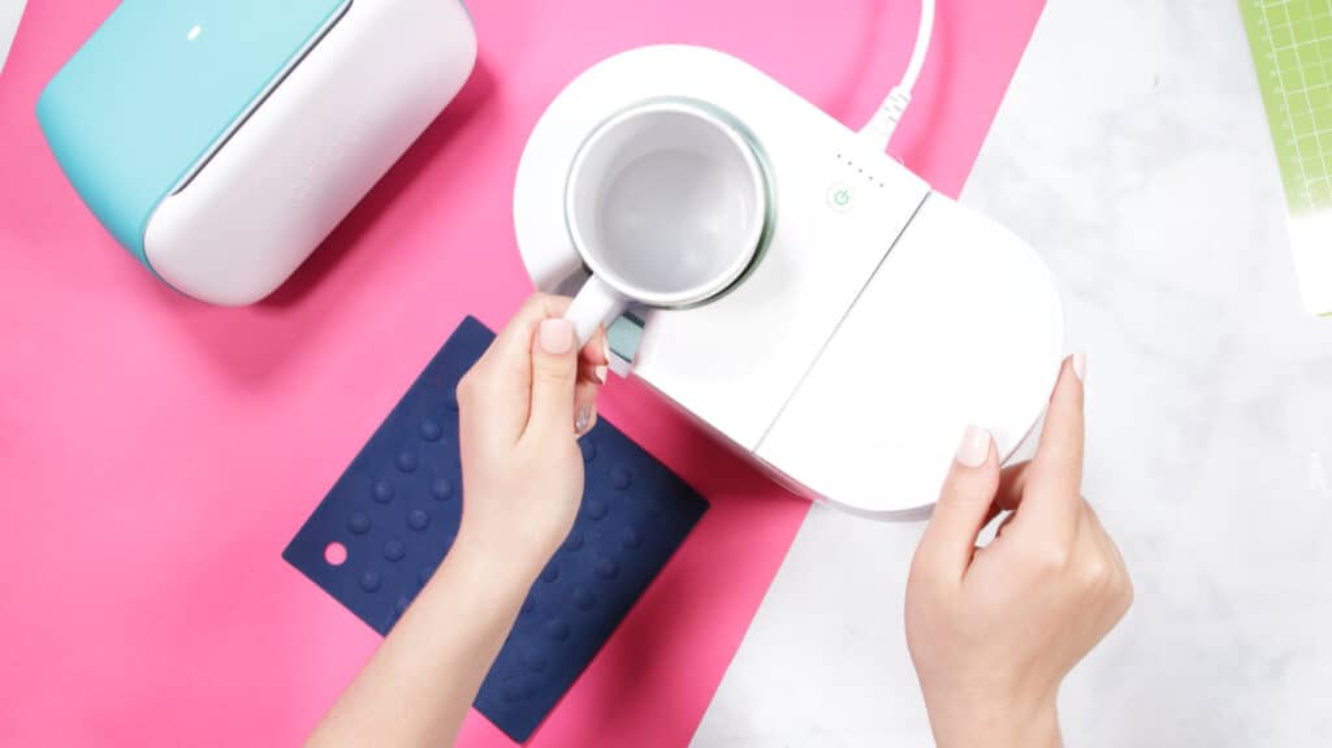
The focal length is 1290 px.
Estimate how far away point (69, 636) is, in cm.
73.2
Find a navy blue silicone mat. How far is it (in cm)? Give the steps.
Pixel: (427, 517)
Edges: (334, 484), (647, 584)
Size in pixels = sqrt((647 - 334)^2 + (584 - 484)^2) = 329 px
Actual size: about 18.6 cm
Depth = focal length * actual size / size in pixels = 1290 * 18.6 / 329 = 72.9 cm
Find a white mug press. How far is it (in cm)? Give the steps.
Pixel: (811, 292)
Edges: (543, 120), (1025, 432)
Size in pixels = sqrt((1025 - 543)^2 + (432 - 120)^2) = 574 px
Actual size: about 26.3 cm
Depth = focal length * actual size / size in pixels = 1290 * 26.3 / 574 = 59.1 cm
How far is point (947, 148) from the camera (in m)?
0.731
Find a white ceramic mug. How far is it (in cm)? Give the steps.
Pixel: (664, 211)
Edges: (580, 344), (722, 112)
Size in pixels = sqrt((722 - 580)^2 + (344 - 112)^2) = 272 px
Actual size: about 11.9 cm
Depth = focal length * actual size / size in pixels = 1290 * 11.9 / 272 = 56.4 cm
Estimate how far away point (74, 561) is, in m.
0.733
